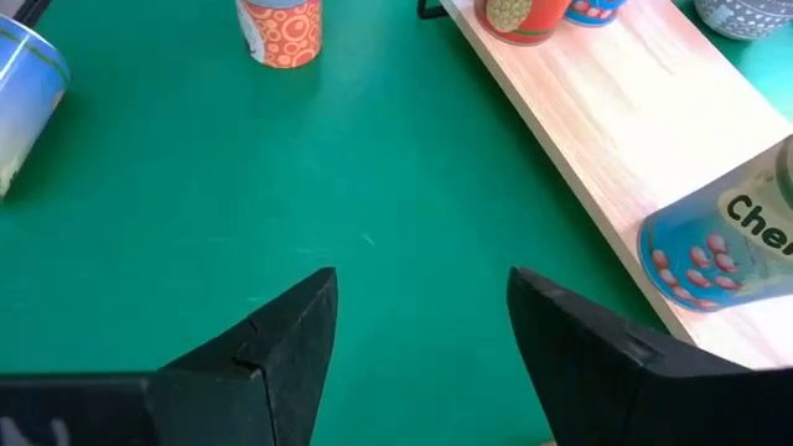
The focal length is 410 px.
To line up with the can at (716, 237), the gripper must shift right.
